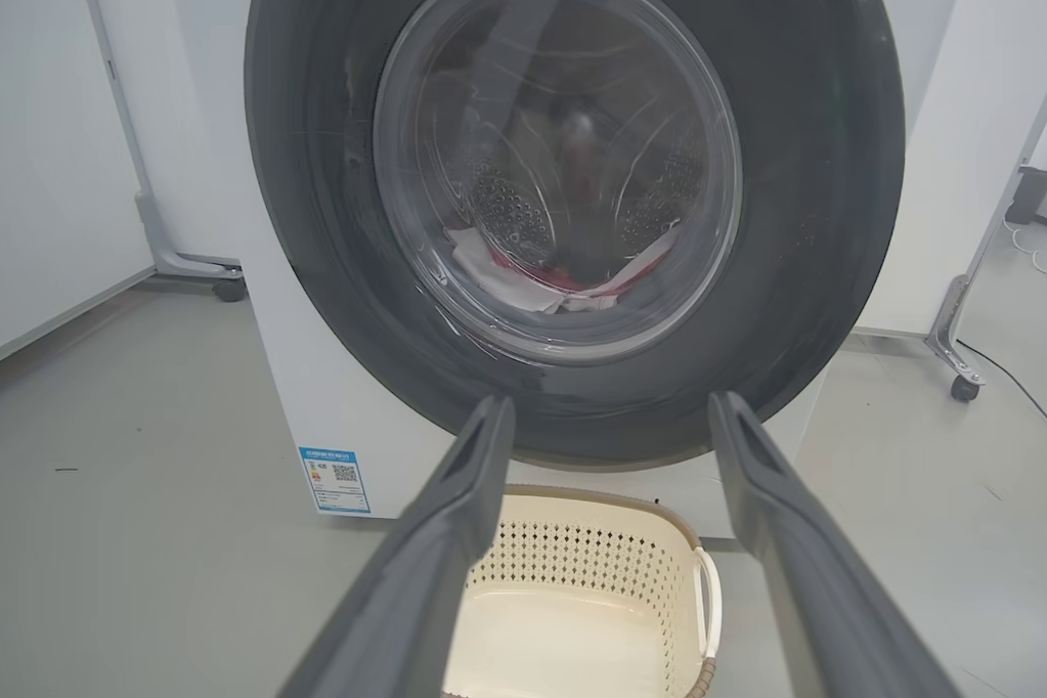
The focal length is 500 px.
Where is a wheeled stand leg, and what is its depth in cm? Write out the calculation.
Location: (968, 382)
Endpoints: (945, 296), (960, 400)
Span in pixels = √((960 − 945)² + (400 − 296)²) = 105 px
Real span ≈ 21.7 cm
Distance from the camera = focal length × real span / span in pixels = 500 × 21.7 / 105 = 103.3 cm
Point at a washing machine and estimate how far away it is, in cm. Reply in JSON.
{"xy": [564, 187], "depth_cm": 45.5}
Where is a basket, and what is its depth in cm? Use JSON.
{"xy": [586, 619], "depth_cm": 50.8}
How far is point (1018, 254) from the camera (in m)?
1.922
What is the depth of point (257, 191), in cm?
39.6
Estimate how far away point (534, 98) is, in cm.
40.8
